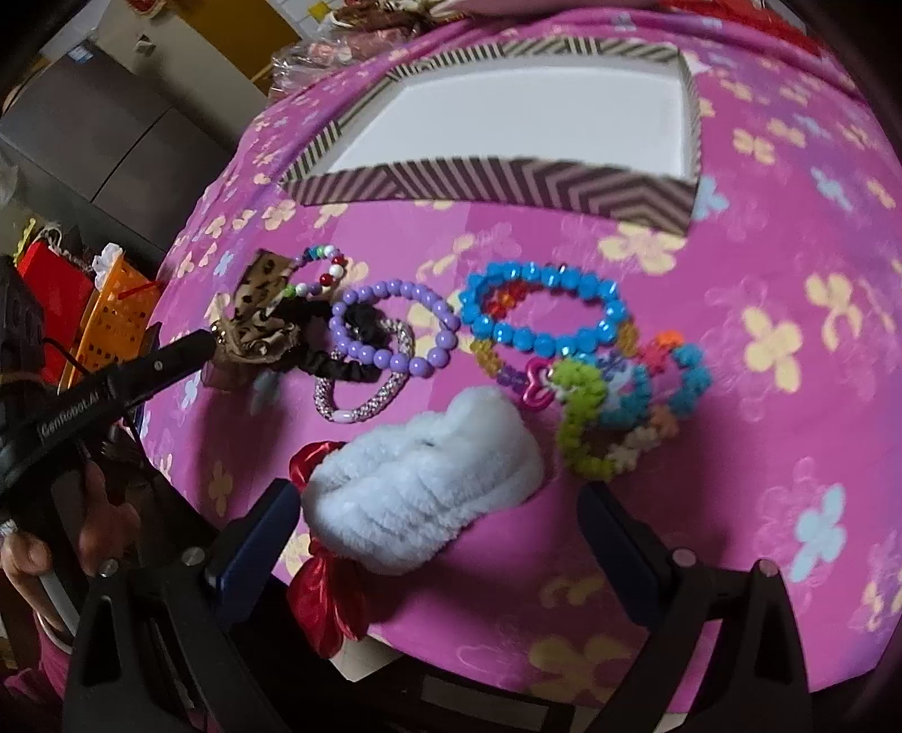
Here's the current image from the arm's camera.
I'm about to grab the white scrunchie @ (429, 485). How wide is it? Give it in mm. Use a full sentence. The span of the white scrunchie @ (429, 485) from edge to edge is 49 millimeters.
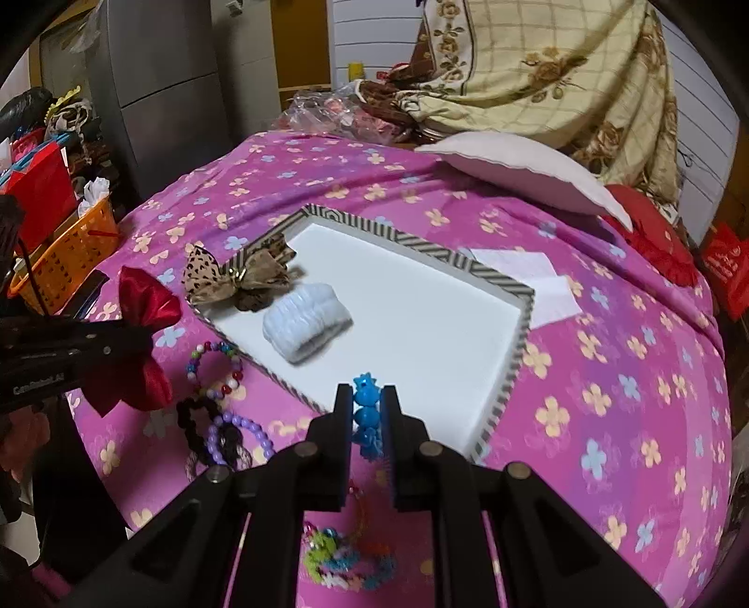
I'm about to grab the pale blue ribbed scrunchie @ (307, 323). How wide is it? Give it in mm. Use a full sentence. The span of the pale blue ribbed scrunchie @ (307, 323) from edge to edge is 75 millimeters.
